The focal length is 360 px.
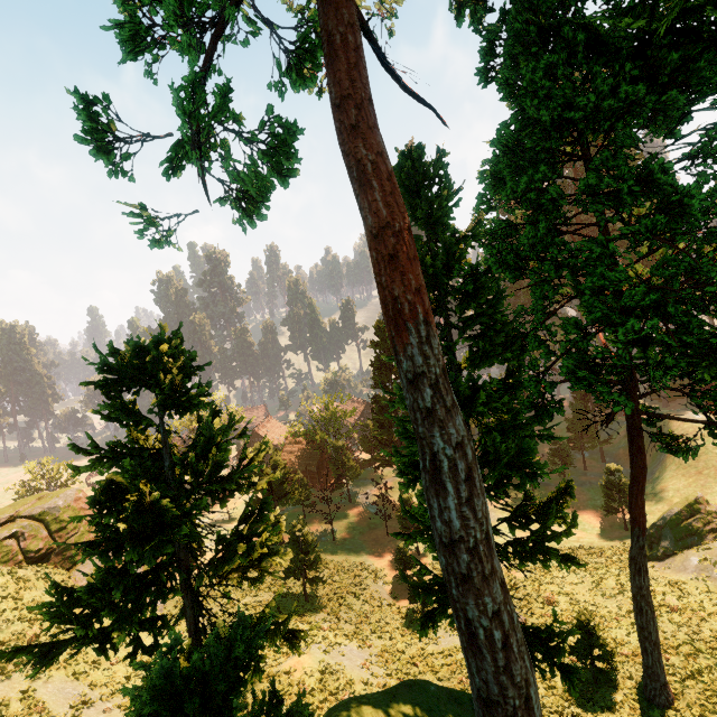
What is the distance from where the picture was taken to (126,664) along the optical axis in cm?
2081

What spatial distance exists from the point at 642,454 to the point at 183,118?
20076 mm

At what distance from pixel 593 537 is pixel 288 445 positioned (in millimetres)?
43128

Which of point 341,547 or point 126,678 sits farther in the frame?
point 341,547

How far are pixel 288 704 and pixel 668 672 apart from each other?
57.0 ft

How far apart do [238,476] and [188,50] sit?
14946 mm

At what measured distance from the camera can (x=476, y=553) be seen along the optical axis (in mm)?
7559

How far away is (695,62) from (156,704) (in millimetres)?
18504

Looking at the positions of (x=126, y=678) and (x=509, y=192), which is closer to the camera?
(x=509, y=192)

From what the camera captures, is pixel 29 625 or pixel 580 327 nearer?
pixel 580 327

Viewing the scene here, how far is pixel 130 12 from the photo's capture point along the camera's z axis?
13.3m

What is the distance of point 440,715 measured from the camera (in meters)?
9.44

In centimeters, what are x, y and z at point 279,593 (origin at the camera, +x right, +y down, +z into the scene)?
(-319, 949, 1450)

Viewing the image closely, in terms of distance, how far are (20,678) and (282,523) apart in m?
14.0

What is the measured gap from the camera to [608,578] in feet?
79.7

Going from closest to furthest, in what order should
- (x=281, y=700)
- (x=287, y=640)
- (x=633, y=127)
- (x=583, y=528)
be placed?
(x=281, y=700) < (x=633, y=127) < (x=287, y=640) < (x=583, y=528)

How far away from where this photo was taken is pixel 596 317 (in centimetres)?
1201

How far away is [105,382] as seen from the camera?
12469mm

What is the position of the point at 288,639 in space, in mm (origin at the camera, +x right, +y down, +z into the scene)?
(-2609, 10458, 13359)

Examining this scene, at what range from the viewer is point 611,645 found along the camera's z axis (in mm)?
18922

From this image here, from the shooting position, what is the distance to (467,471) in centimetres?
777

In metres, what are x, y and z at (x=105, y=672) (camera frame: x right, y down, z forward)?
(-13.94, 17.34, 19.78)

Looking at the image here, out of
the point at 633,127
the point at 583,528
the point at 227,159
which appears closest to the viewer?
the point at 227,159
